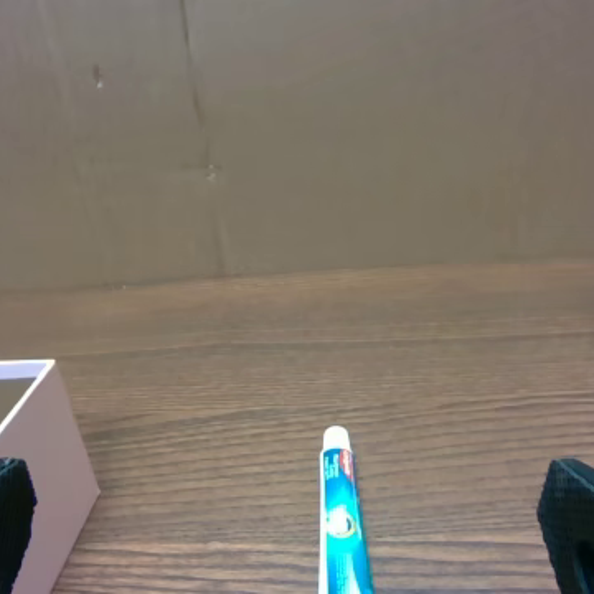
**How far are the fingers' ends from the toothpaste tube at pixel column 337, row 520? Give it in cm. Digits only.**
21.7

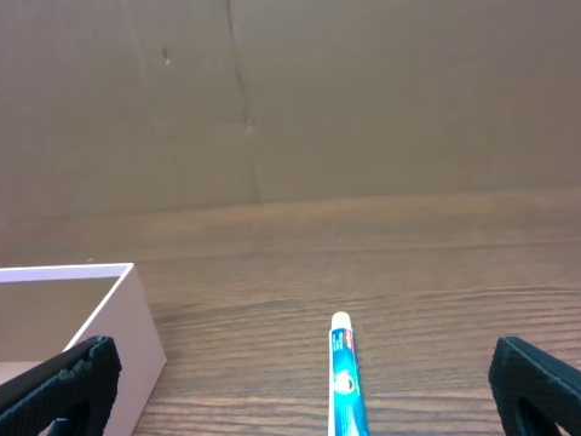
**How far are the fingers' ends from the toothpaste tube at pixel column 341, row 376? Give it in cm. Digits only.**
22.0

